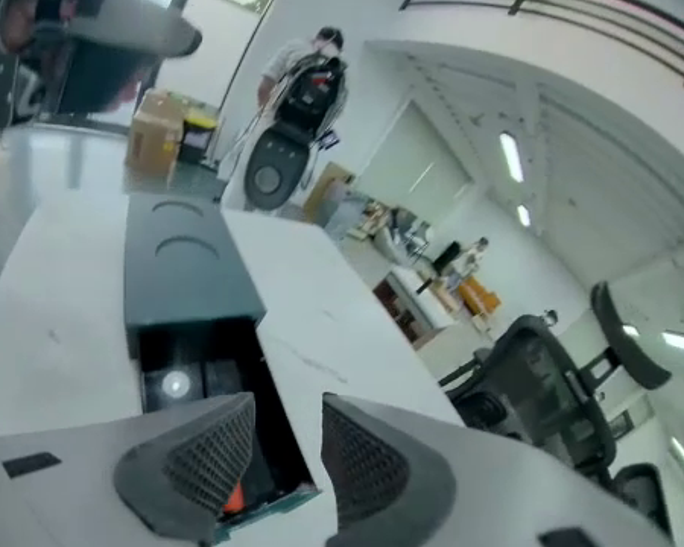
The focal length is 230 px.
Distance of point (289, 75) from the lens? 0.96 meters
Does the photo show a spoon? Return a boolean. false
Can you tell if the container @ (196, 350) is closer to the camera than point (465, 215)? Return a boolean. true
